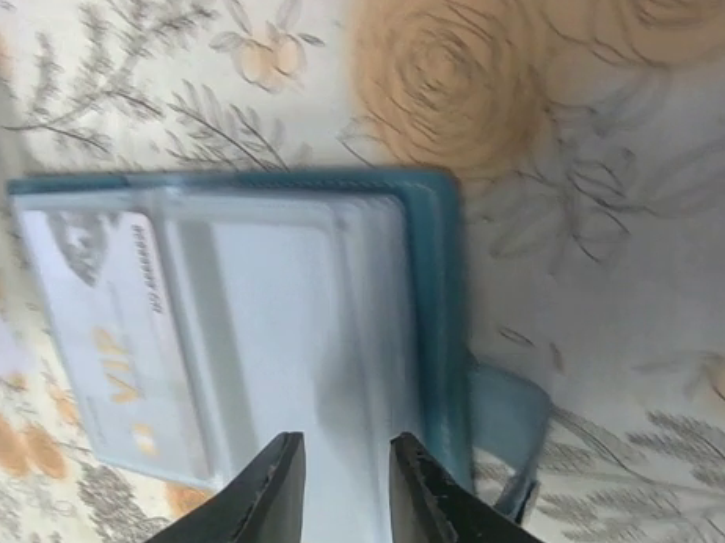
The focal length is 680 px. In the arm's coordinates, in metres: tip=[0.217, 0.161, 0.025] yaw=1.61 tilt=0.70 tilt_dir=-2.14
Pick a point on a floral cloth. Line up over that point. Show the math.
Floral cloth: pixel (717, 142)
Going straight down, the gripper lands at: (363, 429)
Gap right in the image: about 0.057 m
Gap up in the image: about 0.067 m
Image right, in the arm's axes = (cos(yaw), sin(yaw)) = (cos(1.61), sin(1.61)) = (-0.039, 0.999)
Image up, in the arm's axes = (-sin(yaw), cos(yaw)) = (-0.999, -0.039)
Move = gap right * image right + gap up * image up = 0.057 * (-0.039, 0.999) + 0.067 * (-0.999, -0.039) = (-0.069, 0.054) m
Goal = tip + move = (0.217, 0.161) + (-0.069, 0.054) = (0.148, 0.215) m
Distance to move = sqrt((-0.069)^2 + 0.054^2) = 0.088 m
Lined up before the move (within 0.02 m)? 0.088 >= 0.02, so no
